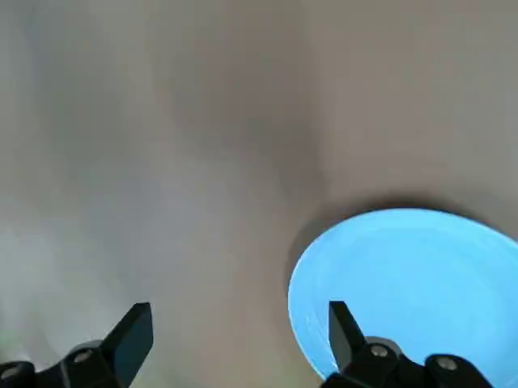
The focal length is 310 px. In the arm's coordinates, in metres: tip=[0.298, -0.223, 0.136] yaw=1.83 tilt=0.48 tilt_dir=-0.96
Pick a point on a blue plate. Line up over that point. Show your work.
Blue plate: pixel (425, 279)
Spot straight below the gripper: (319, 218)
Error right in the picture ~ 0.088 m
Error up in the picture ~ -0.035 m
Picture right, in the arm's axes = (cos(yaw), sin(yaw)) = (cos(1.83), sin(1.83)) = (-0.256, 0.967)
Picture up, in the arm's axes = (-sin(yaw), cos(yaw)) = (-0.967, -0.256)
Move = error right * picture right + error up * picture up = 0.088 * (-0.256, 0.967) + (-0.035) * (-0.967, -0.256) = (0.011, 0.094) m
New position = tip + move = (0.298, -0.223) + (0.011, 0.094) = (0.309, -0.129) m
Length of the move = sqrt(0.011**2 + 0.094**2) = 0.095 m
Lined up before moving (within 0.02 m)? 0.095 >= 0.02, so no
